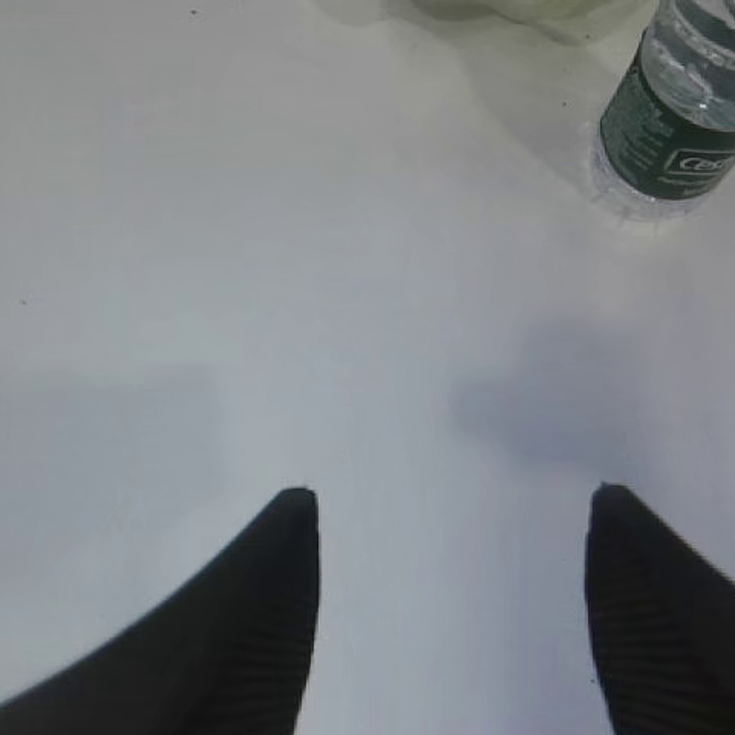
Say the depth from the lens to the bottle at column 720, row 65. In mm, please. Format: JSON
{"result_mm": 256}
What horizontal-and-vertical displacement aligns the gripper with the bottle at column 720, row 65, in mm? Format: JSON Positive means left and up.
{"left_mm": -91, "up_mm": 69}
